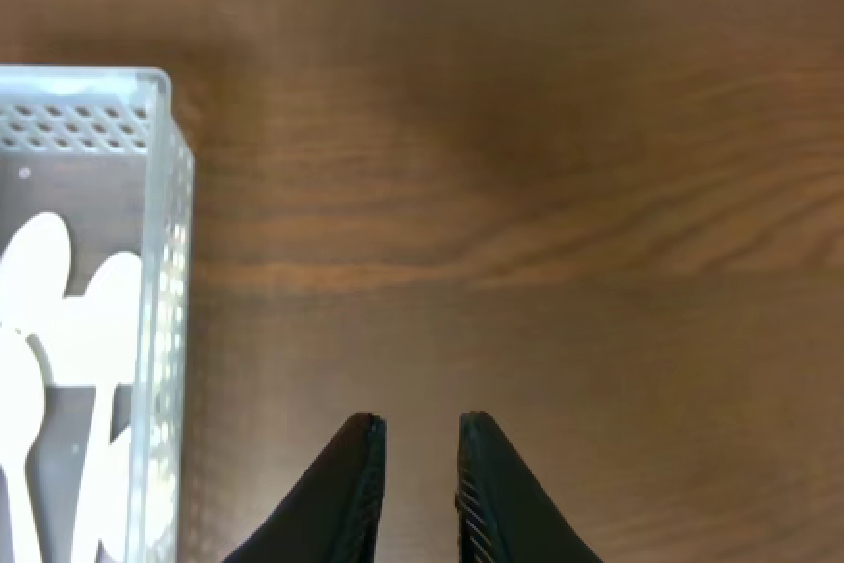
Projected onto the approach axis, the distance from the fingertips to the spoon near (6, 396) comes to 17.5 cm.
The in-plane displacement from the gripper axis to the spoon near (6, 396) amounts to 20.7 cm to the left and 13.2 cm down.
